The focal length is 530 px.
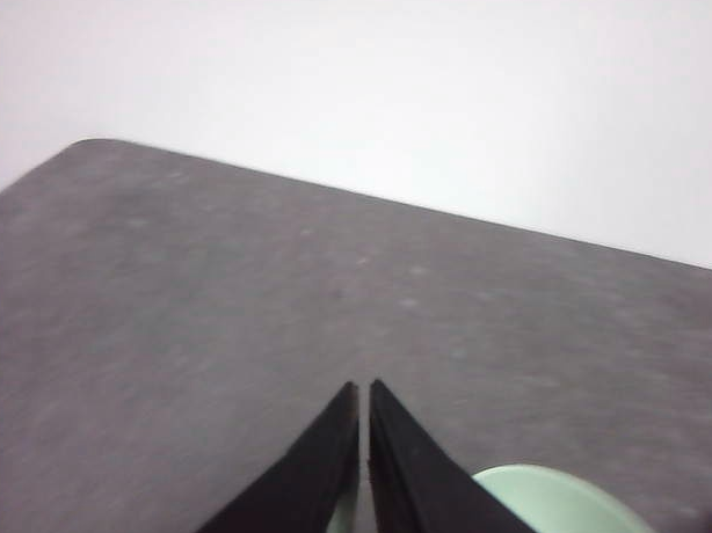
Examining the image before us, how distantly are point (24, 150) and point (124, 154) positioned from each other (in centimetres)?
14.2

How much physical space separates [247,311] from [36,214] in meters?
0.24

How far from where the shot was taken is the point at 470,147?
0.72 meters

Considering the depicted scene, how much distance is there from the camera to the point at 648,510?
373mm

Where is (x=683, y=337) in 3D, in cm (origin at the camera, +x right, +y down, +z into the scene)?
(38.5, 8.4, 61.5)

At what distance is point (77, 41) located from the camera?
0.64 m

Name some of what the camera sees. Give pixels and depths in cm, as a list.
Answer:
- green bowl [560,510]: 30.6 cm

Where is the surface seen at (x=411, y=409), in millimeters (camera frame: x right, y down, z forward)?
(42, 110, 404)

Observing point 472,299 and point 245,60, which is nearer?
point 472,299

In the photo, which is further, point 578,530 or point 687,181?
point 687,181

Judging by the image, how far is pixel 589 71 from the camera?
669 millimetres

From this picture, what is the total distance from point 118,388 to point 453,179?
1.749 ft

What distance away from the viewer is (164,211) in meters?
0.58

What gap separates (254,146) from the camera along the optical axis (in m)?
0.71

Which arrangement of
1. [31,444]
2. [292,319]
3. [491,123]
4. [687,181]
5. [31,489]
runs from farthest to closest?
[687,181] → [491,123] → [292,319] → [31,444] → [31,489]

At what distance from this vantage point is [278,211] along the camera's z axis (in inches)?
25.62

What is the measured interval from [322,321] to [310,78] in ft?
1.15

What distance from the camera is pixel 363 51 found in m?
0.65
